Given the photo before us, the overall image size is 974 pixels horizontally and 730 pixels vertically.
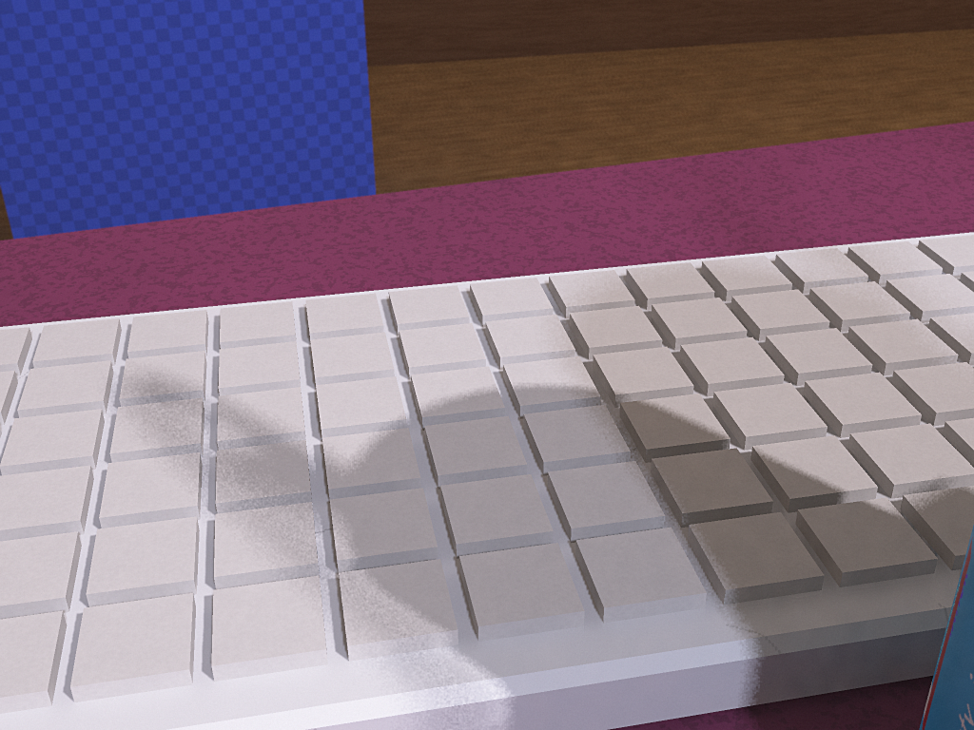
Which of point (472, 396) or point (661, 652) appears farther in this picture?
point (472, 396)

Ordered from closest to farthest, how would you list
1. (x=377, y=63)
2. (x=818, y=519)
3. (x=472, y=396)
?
(x=818, y=519) < (x=472, y=396) < (x=377, y=63)

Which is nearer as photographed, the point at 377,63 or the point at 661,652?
the point at 661,652

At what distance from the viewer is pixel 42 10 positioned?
5.893 feet

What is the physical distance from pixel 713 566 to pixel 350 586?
0.06m

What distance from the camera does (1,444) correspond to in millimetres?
209

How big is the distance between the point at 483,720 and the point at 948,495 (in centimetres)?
8.8

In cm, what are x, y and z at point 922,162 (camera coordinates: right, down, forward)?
(14.6, -6.8, 37.2)

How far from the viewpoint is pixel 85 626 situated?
16.2 centimetres

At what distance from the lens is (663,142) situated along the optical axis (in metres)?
2.71

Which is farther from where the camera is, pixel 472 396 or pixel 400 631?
pixel 472 396

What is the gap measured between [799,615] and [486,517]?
5.1 cm

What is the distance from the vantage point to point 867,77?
3166 mm

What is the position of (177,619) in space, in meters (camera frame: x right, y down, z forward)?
(-0.046, 0.038, 0.163)

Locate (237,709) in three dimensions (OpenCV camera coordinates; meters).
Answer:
(-0.034, 0.047, 0.152)

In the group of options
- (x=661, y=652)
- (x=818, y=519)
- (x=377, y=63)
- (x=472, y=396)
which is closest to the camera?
(x=661, y=652)

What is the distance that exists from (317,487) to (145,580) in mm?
36

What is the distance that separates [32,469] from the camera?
0.20m

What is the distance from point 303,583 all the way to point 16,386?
93 mm

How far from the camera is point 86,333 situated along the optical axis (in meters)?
0.24

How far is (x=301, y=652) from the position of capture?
0.516ft

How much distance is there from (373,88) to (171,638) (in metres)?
3.09

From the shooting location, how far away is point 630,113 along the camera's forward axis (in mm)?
2908
